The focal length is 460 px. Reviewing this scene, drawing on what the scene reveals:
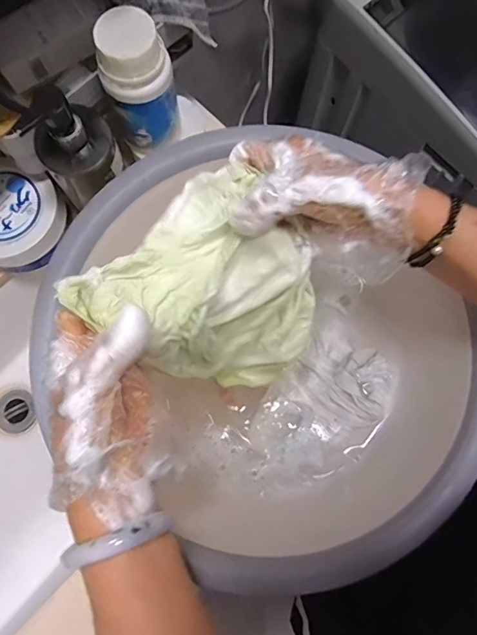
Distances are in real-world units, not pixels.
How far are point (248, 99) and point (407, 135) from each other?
0.307 metres

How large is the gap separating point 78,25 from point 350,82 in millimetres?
469

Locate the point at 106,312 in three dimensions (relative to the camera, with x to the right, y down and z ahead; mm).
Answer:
(-95, -4, 331)

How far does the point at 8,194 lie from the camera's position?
0.490 meters

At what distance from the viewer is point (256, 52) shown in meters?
0.800

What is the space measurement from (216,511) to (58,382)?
7.87 inches

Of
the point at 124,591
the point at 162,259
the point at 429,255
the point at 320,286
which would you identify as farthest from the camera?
the point at 320,286

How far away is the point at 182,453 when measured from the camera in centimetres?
44.9

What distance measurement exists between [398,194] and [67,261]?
266mm

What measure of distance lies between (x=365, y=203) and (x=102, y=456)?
234mm

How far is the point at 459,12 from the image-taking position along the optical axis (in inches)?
35.36

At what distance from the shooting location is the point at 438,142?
67.4 centimetres

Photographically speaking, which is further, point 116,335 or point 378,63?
point 378,63

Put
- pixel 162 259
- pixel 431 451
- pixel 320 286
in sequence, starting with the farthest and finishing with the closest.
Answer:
pixel 320 286 > pixel 431 451 > pixel 162 259

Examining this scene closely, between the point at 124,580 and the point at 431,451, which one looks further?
the point at 431,451

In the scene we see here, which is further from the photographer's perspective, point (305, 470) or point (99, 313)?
point (305, 470)

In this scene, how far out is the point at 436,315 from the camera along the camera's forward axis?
462mm

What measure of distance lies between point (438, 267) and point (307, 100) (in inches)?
25.07

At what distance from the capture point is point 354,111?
2.523 feet

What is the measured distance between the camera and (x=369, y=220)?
32.0cm

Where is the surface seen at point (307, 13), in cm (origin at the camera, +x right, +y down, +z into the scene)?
(11.9, -52.5, 79.7)

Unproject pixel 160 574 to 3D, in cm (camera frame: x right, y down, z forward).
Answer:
(-4.6, 15.4, 27.6)

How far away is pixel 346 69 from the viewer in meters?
0.723
